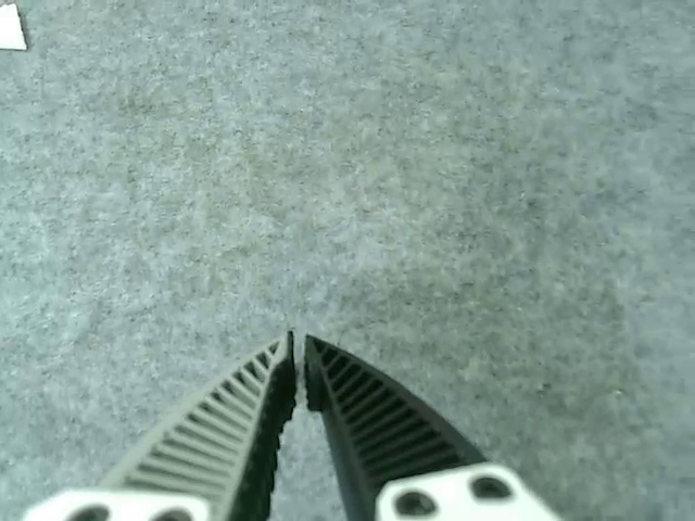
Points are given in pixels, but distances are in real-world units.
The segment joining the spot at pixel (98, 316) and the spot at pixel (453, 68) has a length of 185 mm.
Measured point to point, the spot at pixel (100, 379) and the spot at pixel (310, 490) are 90 mm apart.
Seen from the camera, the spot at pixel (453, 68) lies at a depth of 224 mm.
